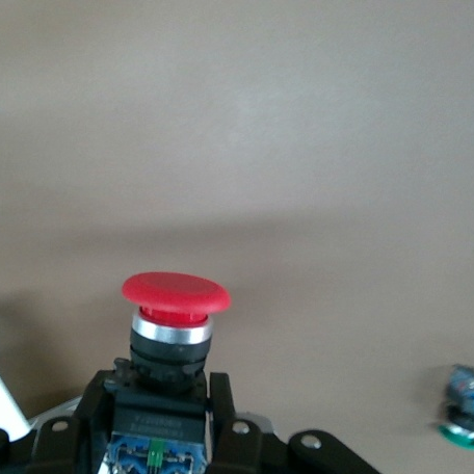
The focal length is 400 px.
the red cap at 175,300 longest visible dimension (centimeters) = 3.9
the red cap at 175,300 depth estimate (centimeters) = 14.3
